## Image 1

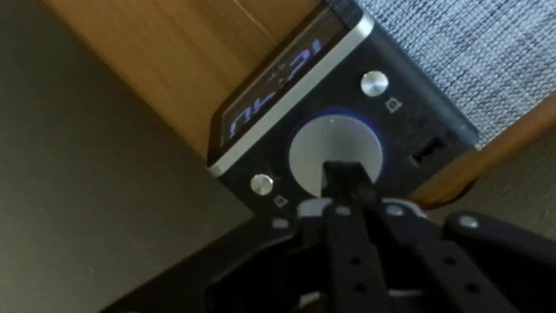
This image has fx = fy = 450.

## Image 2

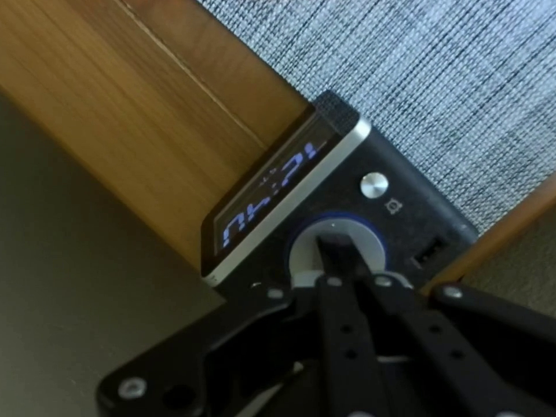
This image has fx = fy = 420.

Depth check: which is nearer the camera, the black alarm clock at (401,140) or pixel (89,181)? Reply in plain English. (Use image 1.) The black alarm clock at (401,140) is the nearer one.
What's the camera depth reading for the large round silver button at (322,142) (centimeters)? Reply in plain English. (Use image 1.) I'd estimate 18.8 cm.
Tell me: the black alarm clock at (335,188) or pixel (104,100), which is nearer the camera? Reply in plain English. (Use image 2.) That's the black alarm clock at (335,188).
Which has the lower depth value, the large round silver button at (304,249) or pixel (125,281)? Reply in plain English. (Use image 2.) Closer: the large round silver button at (304,249)
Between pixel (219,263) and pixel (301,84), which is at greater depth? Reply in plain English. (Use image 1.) The farther one is pixel (301,84).
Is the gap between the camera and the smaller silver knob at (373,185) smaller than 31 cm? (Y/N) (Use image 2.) Y
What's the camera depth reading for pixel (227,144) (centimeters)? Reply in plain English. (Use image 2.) Its depth is about 23.1 cm.
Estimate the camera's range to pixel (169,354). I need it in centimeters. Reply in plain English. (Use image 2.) 9.5 cm or so.
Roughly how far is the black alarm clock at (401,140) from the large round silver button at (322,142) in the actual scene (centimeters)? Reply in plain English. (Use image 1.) My estimate is 3.2 cm.
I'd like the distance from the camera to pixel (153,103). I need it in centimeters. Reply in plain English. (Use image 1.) The depth is 26.3 cm.
